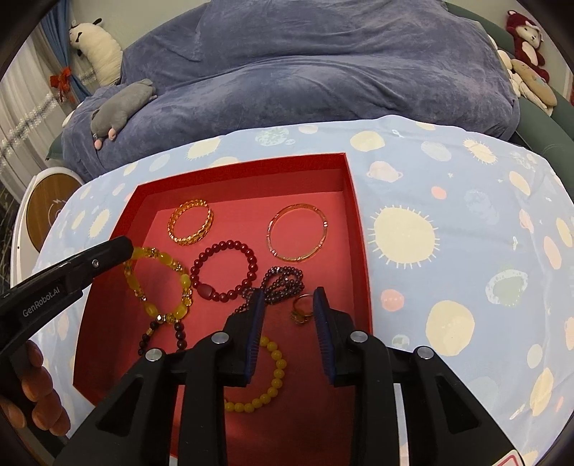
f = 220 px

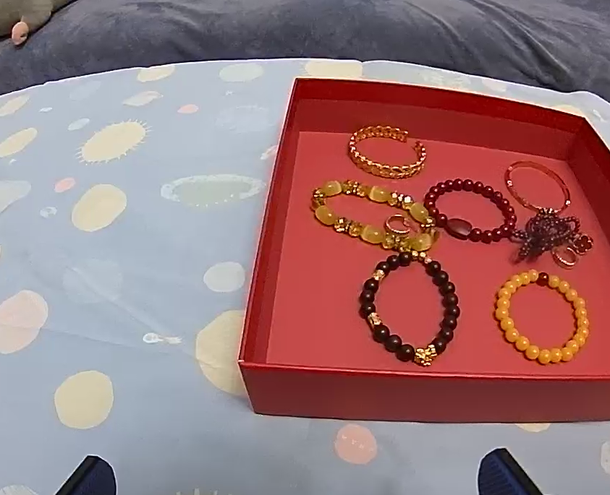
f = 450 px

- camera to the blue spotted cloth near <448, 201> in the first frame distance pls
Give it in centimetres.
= 18.9
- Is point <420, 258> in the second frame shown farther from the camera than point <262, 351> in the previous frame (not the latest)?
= Yep.
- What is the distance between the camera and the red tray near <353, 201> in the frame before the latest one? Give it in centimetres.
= 15.0
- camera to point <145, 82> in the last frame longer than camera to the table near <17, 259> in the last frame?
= Yep.
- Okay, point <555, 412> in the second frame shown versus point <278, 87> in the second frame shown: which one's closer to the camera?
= point <555, 412> in the second frame shown
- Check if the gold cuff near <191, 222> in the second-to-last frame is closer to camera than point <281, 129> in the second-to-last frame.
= Yep.
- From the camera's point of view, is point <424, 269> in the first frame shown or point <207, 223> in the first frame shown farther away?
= point <207, 223> in the first frame shown
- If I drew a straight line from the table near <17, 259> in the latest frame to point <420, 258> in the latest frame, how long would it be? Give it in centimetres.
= 27.0
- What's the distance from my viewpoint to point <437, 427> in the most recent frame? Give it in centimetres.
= 18.7
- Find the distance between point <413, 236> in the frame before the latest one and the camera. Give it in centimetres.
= 17.8
